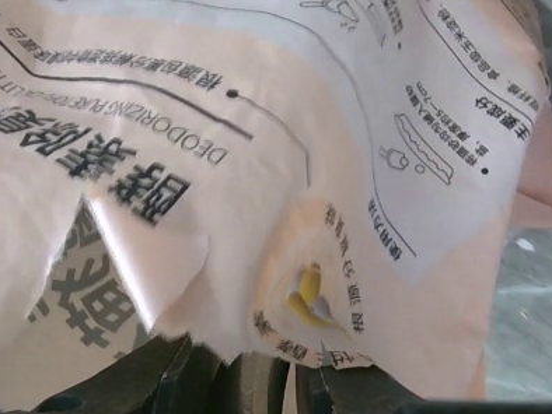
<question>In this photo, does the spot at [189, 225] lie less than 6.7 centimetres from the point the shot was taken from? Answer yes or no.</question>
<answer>No</answer>
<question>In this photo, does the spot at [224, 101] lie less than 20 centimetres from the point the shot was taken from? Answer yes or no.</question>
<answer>Yes</answer>
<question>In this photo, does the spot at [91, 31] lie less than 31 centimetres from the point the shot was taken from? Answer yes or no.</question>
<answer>Yes</answer>
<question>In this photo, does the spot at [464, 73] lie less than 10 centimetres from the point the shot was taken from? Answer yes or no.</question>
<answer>No</answer>
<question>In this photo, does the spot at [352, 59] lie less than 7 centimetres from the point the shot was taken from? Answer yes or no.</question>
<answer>No</answer>
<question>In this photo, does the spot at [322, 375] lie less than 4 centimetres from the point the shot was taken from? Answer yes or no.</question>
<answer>No</answer>
